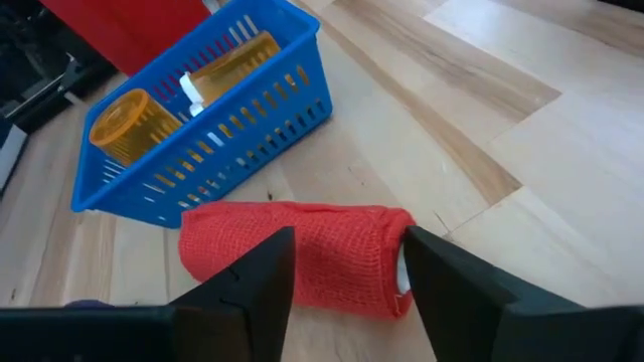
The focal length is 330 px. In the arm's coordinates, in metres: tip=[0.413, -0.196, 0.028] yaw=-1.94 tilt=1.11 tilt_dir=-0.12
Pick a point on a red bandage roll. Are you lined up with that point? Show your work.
Red bandage roll: at (347, 235)
Spot straight below the gripper: (354, 240)
Gap right in the image ≈ -0.002 m
Gap up in the image ≈ 0.002 m
Image right, in the arm's axes = (cos(yaw), sin(yaw)) = (cos(-1.94), sin(-1.94)) = (-0.361, -0.933)
Image up, in the arm's axes = (-sin(yaw), cos(yaw)) = (0.933, -0.361)
Move = gap right · image right + gap up · image up = -0.002 · (-0.361, -0.933) + 0.002 · (0.933, -0.361) = (0.003, 0.001) m
New position = tip + move = (0.413, -0.196) + (0.003, 0.001) = (0.416, -0.195) m
Length of the move = √(0.003² + 0.001²) = 0.003 m
Lined up (within 0.02 m)? 0.003 < 0.02, so yes
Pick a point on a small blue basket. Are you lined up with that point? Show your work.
Small blue basket: at (182, 176)
Spot straight below the gripper: (354, 240)
Gap right in the image ≈ -0.094 m
Gap up in the image ≈ 0.060 m
Image right, in the arm's axes = (cos(yaw), sin(yaw)) = (cos(-1.94), sin(-1.94)) = (-0.361, -0.933)
Image up, in the arm's axes = (-sin(yaw), cos(yaw)) = (0.933, -0.361)
Move = gap right · image right + gap up · image up = -0.094 · (-0.361, -0.933) + 0.060 · (0.933, -0.361) = (0.090, 0.066) m
New position = tip + move = (0.413, -0.196) + (0.090, 0.066) = (0.503, -0.130) m
Length of the move = √(0.090² + 0.066²) = 0.112 m
Lined up (within 0.02 m)? 0.112 ≥ 0.02, so no
